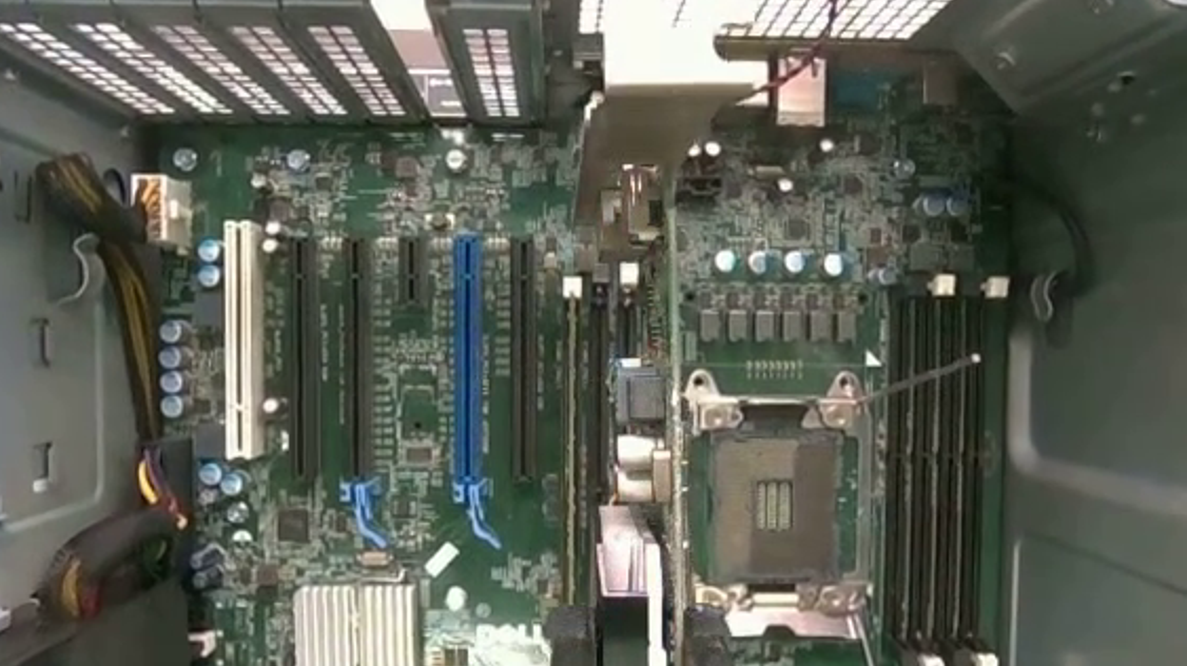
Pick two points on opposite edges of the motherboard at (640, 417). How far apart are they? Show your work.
Physical size ≈ 30.5 cm
Opposite edges: (195, 450), (998, 392)
Size in pixels = √((998 - 195)² + (450 - 392)²) = 805 px
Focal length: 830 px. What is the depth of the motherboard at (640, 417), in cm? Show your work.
Distance = focal length · physical size / size in pixels = 830 · 30.5 / 805 = 31.4 cm
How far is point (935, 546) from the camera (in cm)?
31.9
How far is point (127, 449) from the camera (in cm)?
29.7
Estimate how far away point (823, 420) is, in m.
0.312
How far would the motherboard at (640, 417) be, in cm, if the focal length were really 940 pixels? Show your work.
Distance = focal length · physical size / size in pixels = 940 · 30.5 / 805 = 35.6 cm
